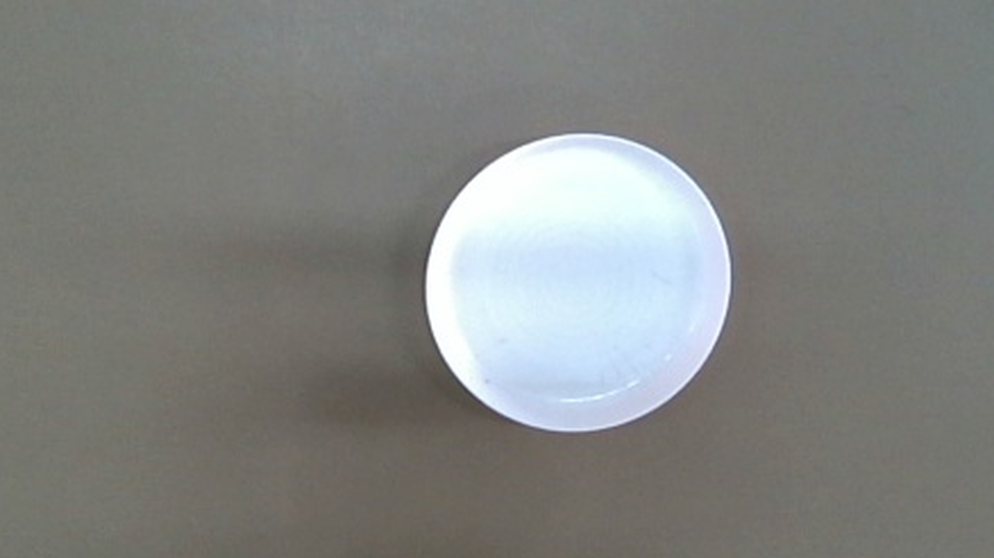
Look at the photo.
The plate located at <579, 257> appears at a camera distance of 0.541m.
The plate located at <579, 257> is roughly 0.185m across.
